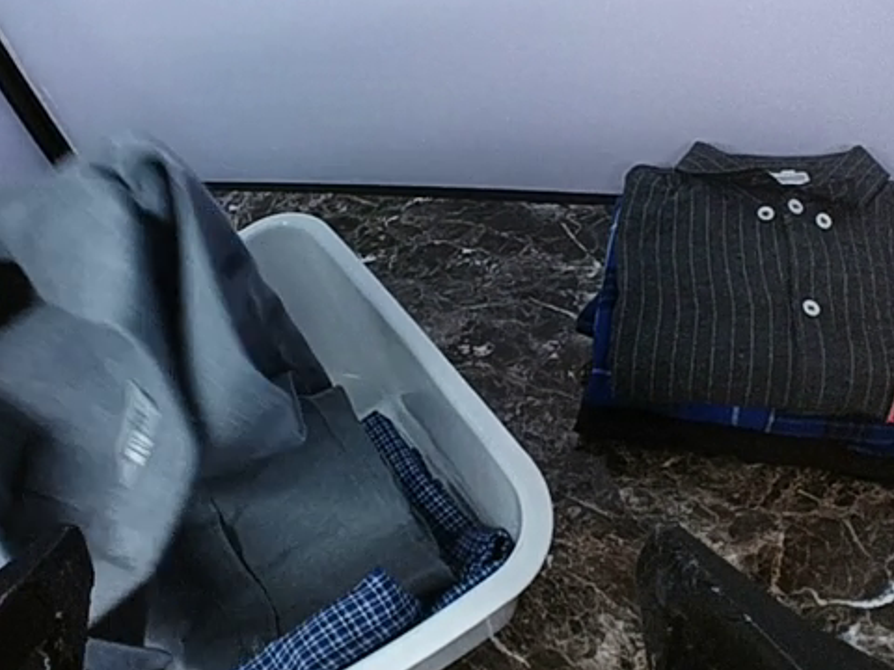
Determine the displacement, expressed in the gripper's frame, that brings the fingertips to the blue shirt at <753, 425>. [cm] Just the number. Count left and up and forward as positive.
-23.9, -15.6, 19.1
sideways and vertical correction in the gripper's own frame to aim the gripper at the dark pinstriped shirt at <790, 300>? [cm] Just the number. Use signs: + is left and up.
-25.2, -8.0
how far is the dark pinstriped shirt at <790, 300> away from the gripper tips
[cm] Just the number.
33.9
